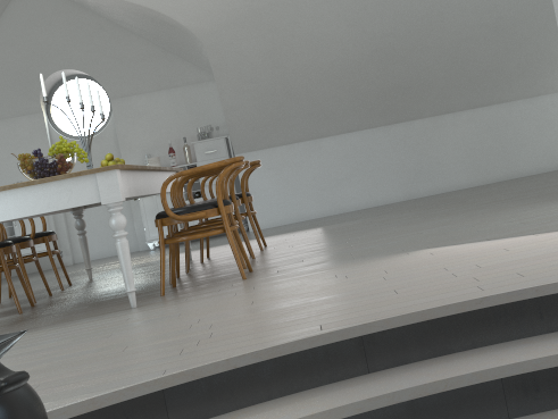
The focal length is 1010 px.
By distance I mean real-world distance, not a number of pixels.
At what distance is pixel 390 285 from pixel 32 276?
793 cm

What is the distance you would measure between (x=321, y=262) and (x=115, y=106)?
6.89 meters

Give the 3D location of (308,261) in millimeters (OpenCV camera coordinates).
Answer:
(188, 327, 6376)

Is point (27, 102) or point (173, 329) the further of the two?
point (27, 102)

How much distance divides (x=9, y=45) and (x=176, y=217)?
6415 mm

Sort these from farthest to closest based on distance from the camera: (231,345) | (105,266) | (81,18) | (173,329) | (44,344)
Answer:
(81,18), (105,266), (44,344), (173,329), (231,345)

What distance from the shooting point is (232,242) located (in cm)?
608

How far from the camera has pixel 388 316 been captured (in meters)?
3.57

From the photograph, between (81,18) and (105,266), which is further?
(81,18)

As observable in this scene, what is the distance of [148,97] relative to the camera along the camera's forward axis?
12442mm

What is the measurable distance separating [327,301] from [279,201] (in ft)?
24.5

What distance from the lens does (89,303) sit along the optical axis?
661cm

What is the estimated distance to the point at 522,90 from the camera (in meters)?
11.5

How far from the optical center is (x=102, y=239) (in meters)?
12.6

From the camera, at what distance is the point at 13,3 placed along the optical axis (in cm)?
1123

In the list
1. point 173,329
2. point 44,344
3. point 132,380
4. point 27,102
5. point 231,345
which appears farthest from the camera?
point 27,102

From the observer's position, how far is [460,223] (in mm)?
6929

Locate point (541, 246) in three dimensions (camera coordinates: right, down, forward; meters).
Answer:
(1.22, 0.18, 4.63)

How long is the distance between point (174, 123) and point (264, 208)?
1668 millimetres

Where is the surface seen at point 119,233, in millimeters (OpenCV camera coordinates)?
(-868, 127, 5695)

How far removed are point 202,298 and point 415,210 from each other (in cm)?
429

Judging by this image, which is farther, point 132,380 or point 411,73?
point 411,73

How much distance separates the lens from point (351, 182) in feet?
38.5
